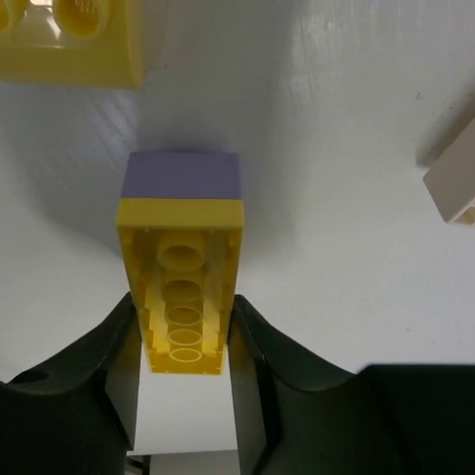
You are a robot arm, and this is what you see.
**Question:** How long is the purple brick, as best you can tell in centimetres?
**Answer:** 3.1 centimeters

